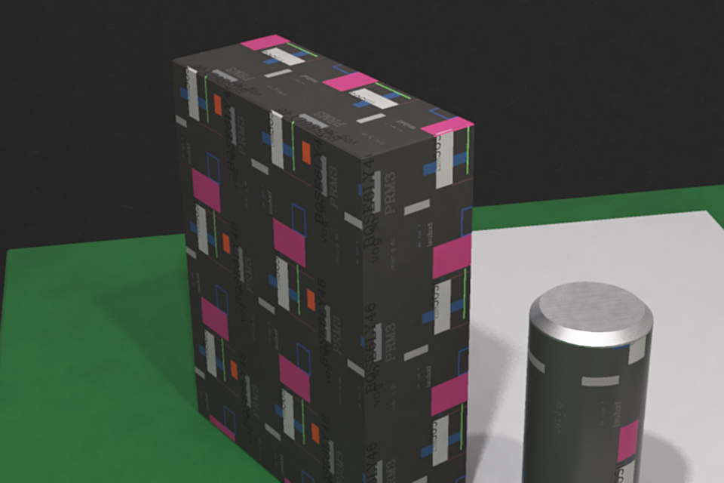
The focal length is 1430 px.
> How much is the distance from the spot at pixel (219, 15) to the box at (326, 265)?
about 323.8 centimetres
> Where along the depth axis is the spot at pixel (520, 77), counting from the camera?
about 334.3 centimetres
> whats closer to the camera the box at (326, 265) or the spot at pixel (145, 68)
the box at (326, 265)
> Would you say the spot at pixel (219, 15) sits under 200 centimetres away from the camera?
no
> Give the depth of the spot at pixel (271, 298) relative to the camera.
about 68.2 centimetres
